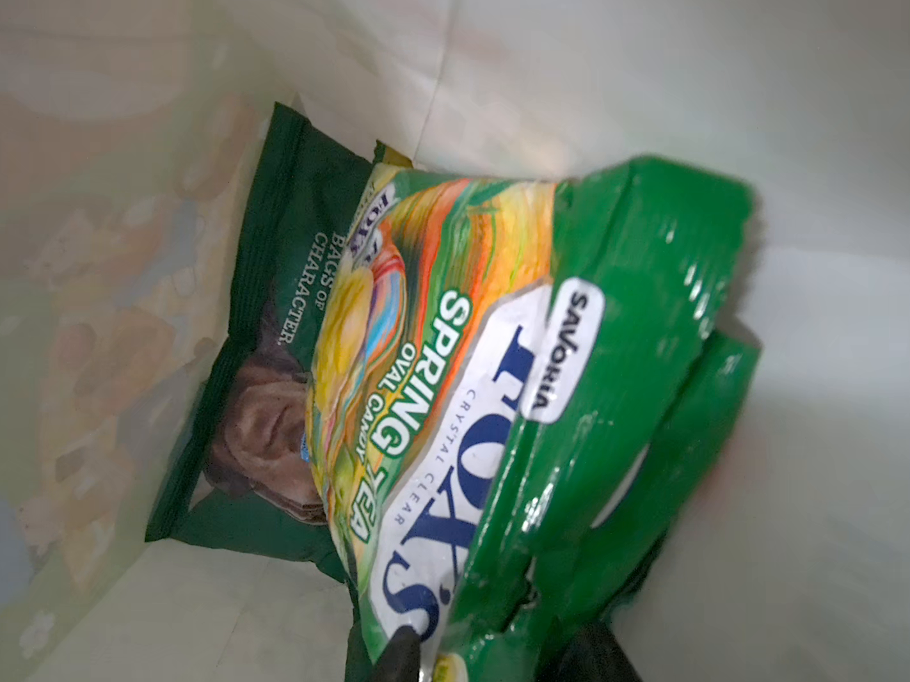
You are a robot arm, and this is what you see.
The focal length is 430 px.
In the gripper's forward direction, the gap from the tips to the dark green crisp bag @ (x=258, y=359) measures 4.5 in.
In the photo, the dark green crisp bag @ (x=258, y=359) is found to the left of the gripper.
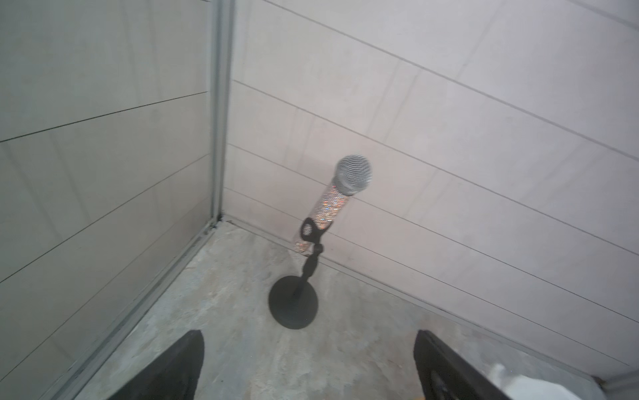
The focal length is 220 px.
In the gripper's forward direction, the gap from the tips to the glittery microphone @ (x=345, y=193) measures 9.6 in.
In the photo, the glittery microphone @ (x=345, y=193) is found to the right of the gripper.
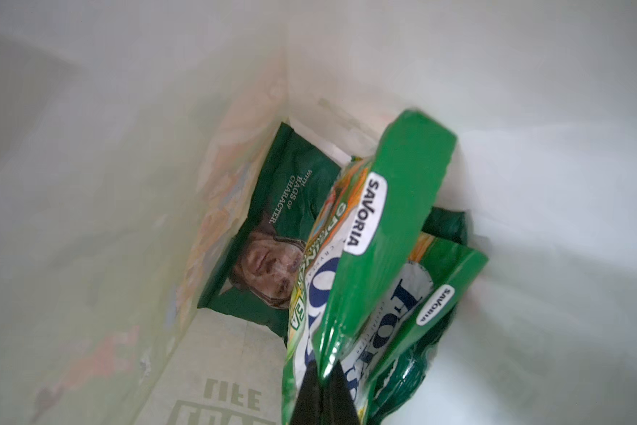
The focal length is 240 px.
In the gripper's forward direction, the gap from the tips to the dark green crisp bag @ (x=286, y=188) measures 6.0 in.
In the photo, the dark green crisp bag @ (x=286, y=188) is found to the left of the gripper.
